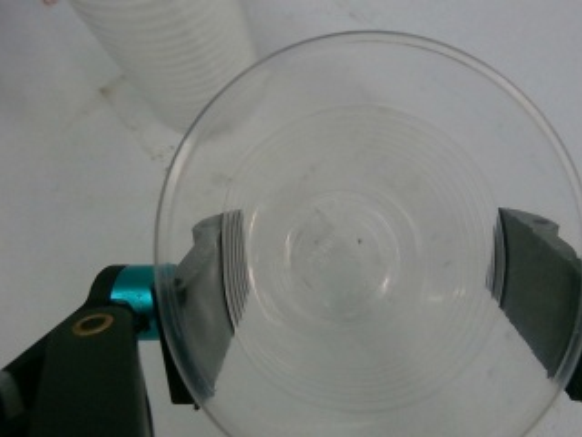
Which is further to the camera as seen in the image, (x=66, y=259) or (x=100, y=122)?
(x=100, y=122)

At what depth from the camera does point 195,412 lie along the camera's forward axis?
7.12 inches

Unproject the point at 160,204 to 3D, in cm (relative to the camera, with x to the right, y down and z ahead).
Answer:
(-6.9, -0.7, 21.8)

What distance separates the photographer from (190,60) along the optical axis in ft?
0.587

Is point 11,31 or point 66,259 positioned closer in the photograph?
point 66,259

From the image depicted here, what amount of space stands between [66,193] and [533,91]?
26.9 centimetres

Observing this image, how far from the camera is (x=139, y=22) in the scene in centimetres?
15.7

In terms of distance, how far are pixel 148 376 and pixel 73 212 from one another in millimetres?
98

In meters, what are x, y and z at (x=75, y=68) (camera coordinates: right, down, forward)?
(-0.134, -0.094, 0.259)

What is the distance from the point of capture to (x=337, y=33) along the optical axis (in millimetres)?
246

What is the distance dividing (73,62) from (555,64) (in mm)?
296

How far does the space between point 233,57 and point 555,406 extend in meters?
0.216

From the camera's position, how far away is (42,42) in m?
0.269

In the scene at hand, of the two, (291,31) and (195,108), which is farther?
(291,31)

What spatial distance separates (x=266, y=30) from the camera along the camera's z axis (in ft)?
0.830

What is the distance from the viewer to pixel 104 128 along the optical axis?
9.45 inches

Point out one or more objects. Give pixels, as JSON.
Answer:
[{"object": "single clear cup", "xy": [375, 237]}]

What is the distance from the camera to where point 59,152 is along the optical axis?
238mm
